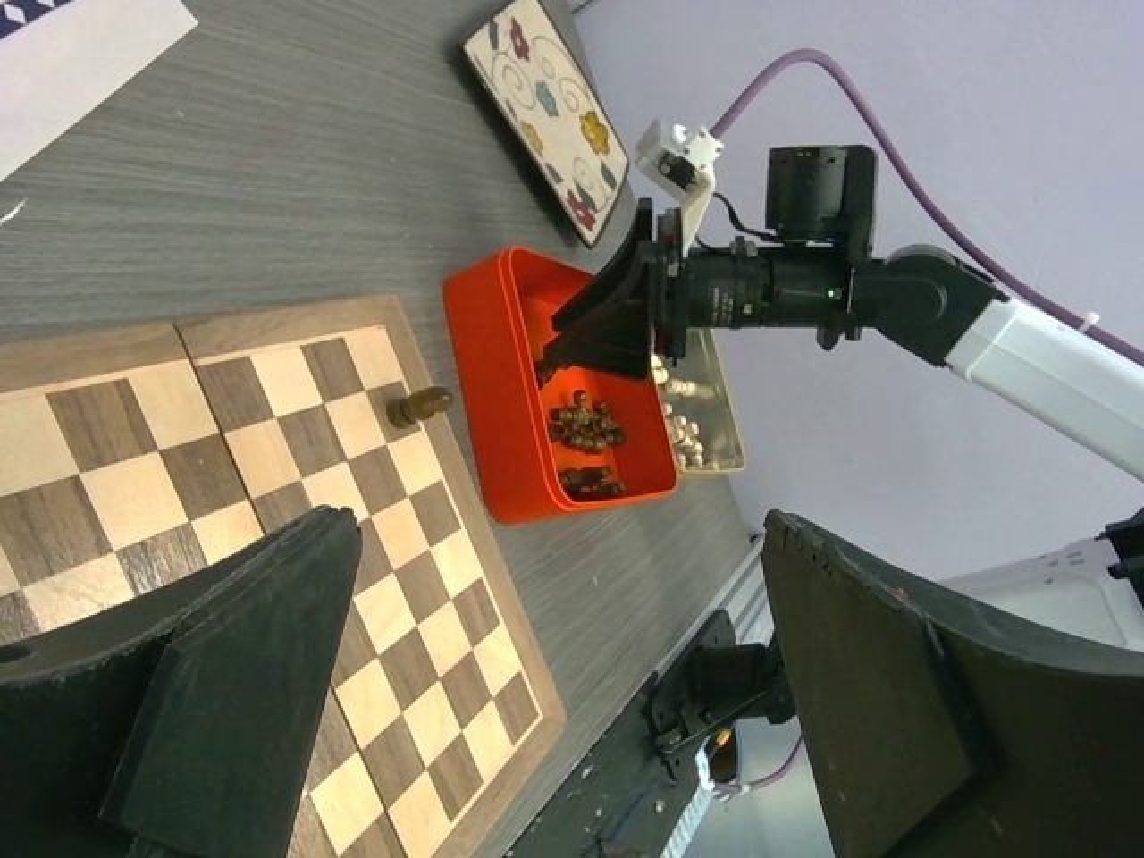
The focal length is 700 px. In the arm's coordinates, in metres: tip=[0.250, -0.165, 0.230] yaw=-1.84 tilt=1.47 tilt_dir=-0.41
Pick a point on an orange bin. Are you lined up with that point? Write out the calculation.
Orange bin: at (503, 302)
Spot straight below the gripper: (101, 654)
Gap right in the image ≈ 0.151 m
Gap up in the image ≈ 0.246 m
Image right, in the arm's axes = (cos(yaw), sin(yaw)) = (cos(-1.84), sin(-1.84)) = (-0.266, -0.964)
Image up, in the arm's axes = (-sin(yaw), cos(yaw)) = (0.964, -0.266)
Move = gap right · image right + gap up · image up = 0.151 · (-0.266, -0.964) + 0.246 · (0.964, -0.266) = (0.197, -0.211) m
Goal = tip + move = (0.250, -0.165) + (0.197, -0.211) = (0.447, -0.376) m
Length of the move = √(0.197² + (-0.211)²) = 0.289 m
Lined up (within 0.02 m)? 0.289 ≥ 0.02, so no
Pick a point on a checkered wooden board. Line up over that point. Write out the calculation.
Checkered wooden board: at (442, 715)
Spot straight below the gripper: (101, 654)
Gap right in the image ≈ 0.156 m
Gap up in the image ≈ -0.006 m
Image right, in the arm's axes = (cos(yaw), sin(yaw)) = (cos(-1.84), sin(-1.84)) = (-0.266, -0.964)
Image up, in the arm's axes = (-sin(yaw), cos(yaw)) = (0.964, -0.266)
Move = gap right · image right + gap up · image up = 0.156 · (-0.266, -0.964) + (-0.006) · (0.964, -0.266) = (-0.047, -0.149) m
Goal = tip + move = (0.250, -0.165) + (-0.047, -0.149) = (0.203, -0.314) m
Length of the move = √((-0.047)² + (-0.149)²) = 0.156 m
Lined up to begin with (within 0.02 m)? 0.156 ≥ 0.02, so no
